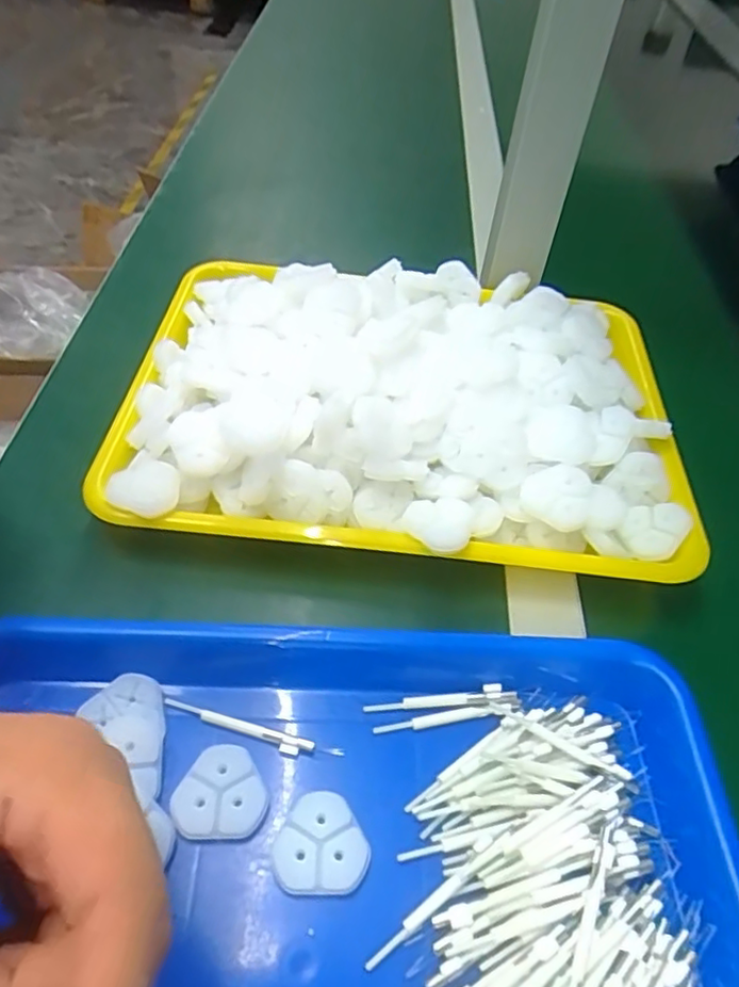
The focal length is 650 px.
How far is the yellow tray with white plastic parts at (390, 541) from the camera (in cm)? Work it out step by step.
Edges: (84, 481), (711, 549)
True size ≈ 38.1 cm
Size in pixels = √((711 − 84)² + (549 − 481)²) = 631 px
Depth = focal length × true size ÷ size in pixels = 650 × 38.1 ÷ 631 = 39.2 cm
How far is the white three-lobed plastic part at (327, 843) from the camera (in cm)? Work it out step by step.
Edges: (321, 790), (321, 896)
True size ≈ 4.2 cm
Size in pixels = 896 − 790 = 106 px
Depth = focal length × true size ÷ size in pixels = 650 × 4.2 ÷ 106 = 25.8 cm
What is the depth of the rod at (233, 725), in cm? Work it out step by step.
Edges: (164, 704), (315, 750)
True size ≈ 7.0 cm
Size in pixels = √((315 − 164)² + (750 − 704)²) = 158 px
Depth = focal length × true size ÷ size in pixels = 650 × 7.0 ÷ 158 = 28.8 cm
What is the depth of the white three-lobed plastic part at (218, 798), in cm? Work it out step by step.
Edges: (169, 800), (268, 800)
True size ≈ 4.1 cm
Size in pixels = 268 − 169 = 99 px
Depth = focal length × true size ÷ size in pixels = 650 × 4.1 ÷ 99 = 26.9 cm
